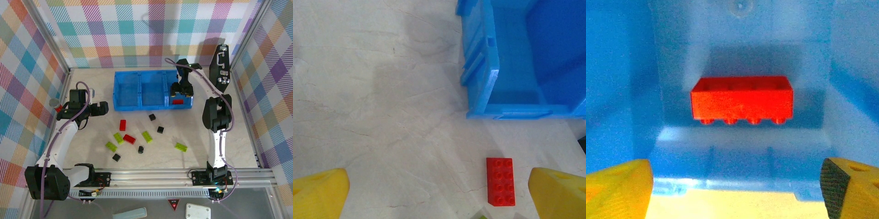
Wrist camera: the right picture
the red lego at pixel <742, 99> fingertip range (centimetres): 6.0
